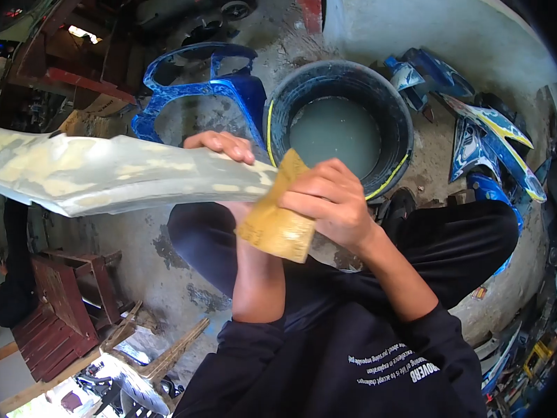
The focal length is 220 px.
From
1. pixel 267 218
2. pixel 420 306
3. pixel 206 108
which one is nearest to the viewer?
pixel 267 218

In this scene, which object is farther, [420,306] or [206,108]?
[206,108]

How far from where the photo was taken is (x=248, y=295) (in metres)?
0.291

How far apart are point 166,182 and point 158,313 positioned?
1.067 m

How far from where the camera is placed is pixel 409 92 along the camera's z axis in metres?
0.544

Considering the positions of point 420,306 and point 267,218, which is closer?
point 267,218

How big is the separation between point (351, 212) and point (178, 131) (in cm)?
79.6

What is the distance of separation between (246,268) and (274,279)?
0.139 feet

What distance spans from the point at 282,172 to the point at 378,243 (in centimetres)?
15.2

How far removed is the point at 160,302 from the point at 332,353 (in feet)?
3.100

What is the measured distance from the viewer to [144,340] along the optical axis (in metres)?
0.950

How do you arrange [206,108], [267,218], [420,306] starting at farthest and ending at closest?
[206,108], [420,306], [267,218]

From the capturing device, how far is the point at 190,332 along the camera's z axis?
2.393 feet

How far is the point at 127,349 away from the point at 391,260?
5.607ft

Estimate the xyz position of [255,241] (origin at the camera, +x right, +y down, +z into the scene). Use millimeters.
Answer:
(-22, 31, 202)

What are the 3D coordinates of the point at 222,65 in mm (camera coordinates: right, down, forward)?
(-207, -569, 688)

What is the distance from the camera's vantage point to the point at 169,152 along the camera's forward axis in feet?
0.524

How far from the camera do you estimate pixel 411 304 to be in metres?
0.255

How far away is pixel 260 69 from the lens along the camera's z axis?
0.675 meters

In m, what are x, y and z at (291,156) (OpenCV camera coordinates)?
(0.017, -0.066, 0.264)

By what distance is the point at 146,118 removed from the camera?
49.1 cm

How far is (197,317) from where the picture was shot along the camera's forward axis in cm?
83.2
